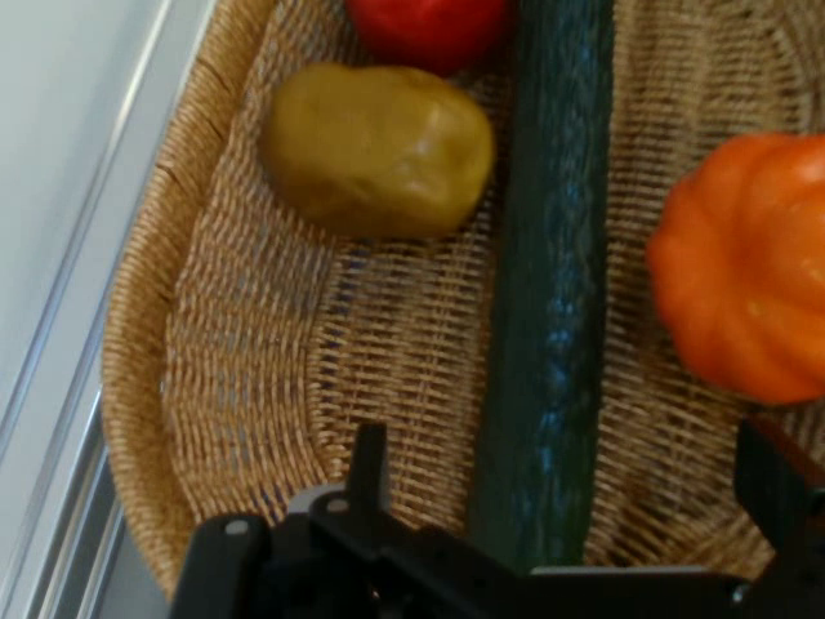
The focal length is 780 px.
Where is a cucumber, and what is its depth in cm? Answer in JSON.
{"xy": [554, 258], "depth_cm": 25.4}
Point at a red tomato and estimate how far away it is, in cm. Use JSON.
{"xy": [426, 26], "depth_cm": 28.8}
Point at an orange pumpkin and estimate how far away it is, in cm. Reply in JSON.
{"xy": [748, 265], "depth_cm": 22.2}
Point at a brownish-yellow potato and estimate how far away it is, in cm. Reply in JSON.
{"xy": [380, 147], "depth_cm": 27.3}
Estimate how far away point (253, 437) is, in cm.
29.0
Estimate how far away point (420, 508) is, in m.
0.280
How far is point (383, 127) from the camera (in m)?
0.275
